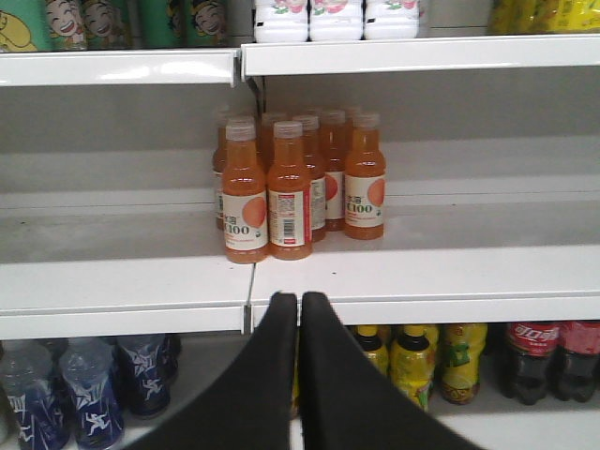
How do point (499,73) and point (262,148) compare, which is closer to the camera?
Point (262,148).

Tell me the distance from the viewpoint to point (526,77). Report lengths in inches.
~32.2 in.

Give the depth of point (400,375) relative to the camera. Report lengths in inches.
~27.3 in.

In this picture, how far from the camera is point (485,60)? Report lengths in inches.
~18.4 in.

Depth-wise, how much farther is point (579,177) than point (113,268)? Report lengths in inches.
~8.3 in.

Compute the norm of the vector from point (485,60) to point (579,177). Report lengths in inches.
~21.5 in.

